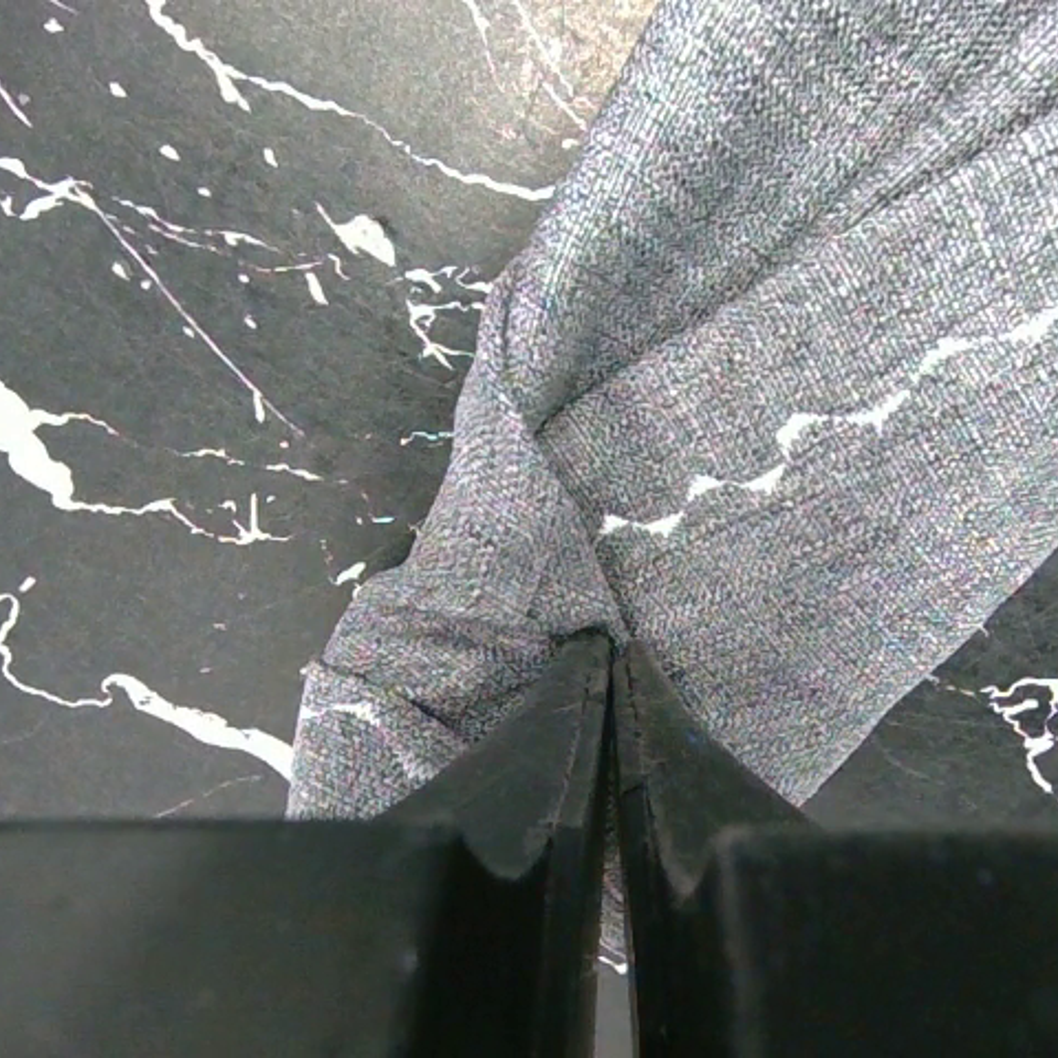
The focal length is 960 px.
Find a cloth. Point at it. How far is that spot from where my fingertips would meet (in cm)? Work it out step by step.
Where the fingertips would meet: pixel (608, 652), depth ≈ 14.9 cm
Cloth: pixel (948, 230), depth ≈ 12.0 cm
Ahead = object depth − fingertip depth = 12.0 − 14.9 = -2.9 cm
Right of the fingertips ≈ 4.4 cm
Down from the fingertips ≈ -5.7 cm
Straight-line distance = √(ahead² + right² + down²) = √((-2.9)² + 4.4² + (-5.7)²) = 7.8 cm
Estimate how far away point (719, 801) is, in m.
0.083
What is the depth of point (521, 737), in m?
0.100
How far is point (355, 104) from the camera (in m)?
0.136
